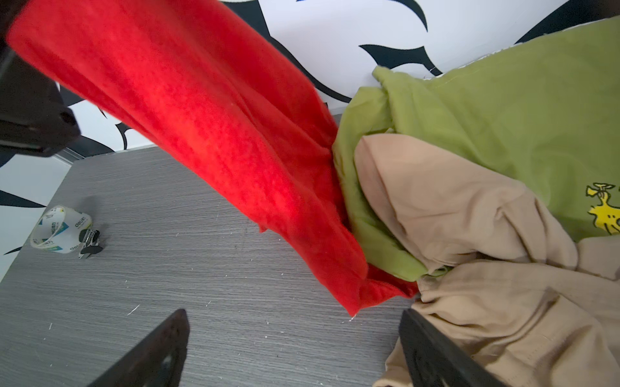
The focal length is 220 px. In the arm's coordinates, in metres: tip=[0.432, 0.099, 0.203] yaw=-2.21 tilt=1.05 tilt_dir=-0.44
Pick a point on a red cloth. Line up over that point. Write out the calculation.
Red cloth: pixel (91, 38)
Spot straight below the gripper: (349, 329)
Error right in the image: about -0.063 m
Error up in the image: about 0.099 m
Image right, in the arm's axes = (cos(yaw), sin(yaw)) = (cos(-2.21), sin(-2.21)) = (-0.597, -0.803)
Image up, in the arm's axes = (-sin(yaw), cos(yaw)) = (0.803, -0.597)
Move = error right * image right + error up * image up = -0.063 * (-0.597, -0.803) + 0.099 * (0.803, -0.597) = (0.117, -0.009) m
Goal = tip + move = (0.432, 0.099) + (0.117, -0.009) = (0.549, 0.090) m
Length of the move = sqrt(0.117^2 + (-0.009)^2) = 0.117 m
Already lined up (within 0.02 m)? 0.117 >= 0.02, so no
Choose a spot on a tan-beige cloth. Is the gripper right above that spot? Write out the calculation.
Tan-beige cloth: pixel (524, 304)
Spot straight below the gripper: (349, 329)
Error right in the image: about 0.138 m
Error up in the image: about 0.012 m
Image right, in the arm's axes = (cos(yaw), sin(yaw)) = (cos(-2.21), sin(-2.21)) = (-0.597, -0.803)
Image up, in the arm's axes = (-sin(yaw), cos(yaw)) = (0.803, -0.597)
Move = error right * image right + error up * image up = 0.138 * (-0.597, -0.803) + 0.012 * (0.803, -0.597) = (-0.073, -0.118) m
Goal = tip + move = (0.432, 0.099) + (-0.073, -0.118) = (0.359, -0.019) m
Length of the move = sqrt((-0.073)^2 + (-0.118)^2) = 0.139 m
Lined up (within 0.02 m)? 0.139 >= 0.02, so no
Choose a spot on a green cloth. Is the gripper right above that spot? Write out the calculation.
Green cloth: pixel (524, 112)
Spot straight below the gripper: (349, 329)
Error right in the image: about 0.229 m
Error up in the image: about 0.196 m
Image right, in the arm's axes = (cos(yaw), sin(yaw)) = (cos(-2.21), sin(-2.21)) = (-0.597, -0.803)
Image up, in the arm's axes = (-sin(yaw), cos(yaw)) = (0.803, -0.597)
Move = error right * image right + error up * image up = 0.229 * (-0.597, -0.803) + 0.196 * (0.803, -0.597) = (0.021, -0.301) m
Goal = tip + move = (0.432, 0.099) + (0.021, -0.301) = (0.453, -0.202) m
Length of the move = sqrt(0.021^2 + (-0.301)^2) = 0.302 m
Lined up (within 0.02 m)? 0.302 >= 0.02, so no
